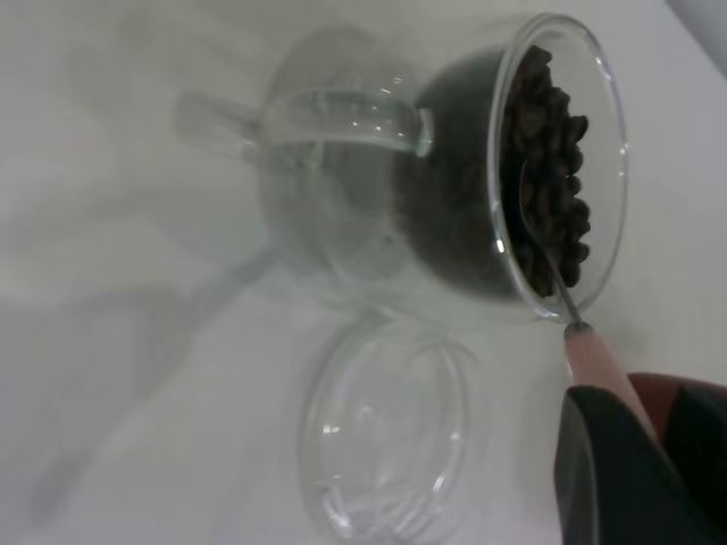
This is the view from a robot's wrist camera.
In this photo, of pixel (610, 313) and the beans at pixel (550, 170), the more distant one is pixel (610, 313).
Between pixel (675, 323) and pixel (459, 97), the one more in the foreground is pixel (459, 97).
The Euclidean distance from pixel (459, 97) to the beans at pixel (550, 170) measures 4 cm.
